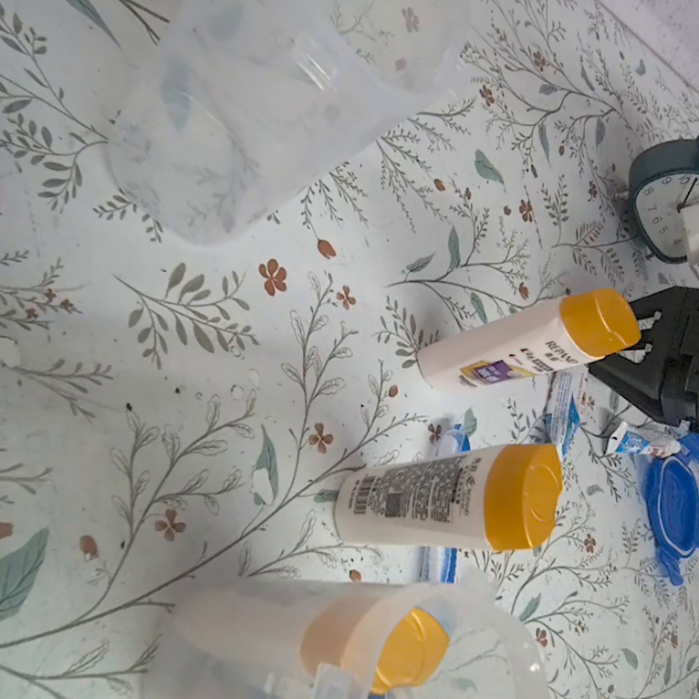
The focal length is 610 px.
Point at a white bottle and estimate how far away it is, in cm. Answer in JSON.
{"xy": [569, 331], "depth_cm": 28.3}
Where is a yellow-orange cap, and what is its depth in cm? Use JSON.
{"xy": [521, 499], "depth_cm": 22.2}
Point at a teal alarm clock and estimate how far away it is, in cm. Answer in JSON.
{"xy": [679, 175], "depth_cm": 49.2}
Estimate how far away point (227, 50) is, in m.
0.177
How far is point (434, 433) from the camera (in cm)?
35.2
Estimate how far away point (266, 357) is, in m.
0.289
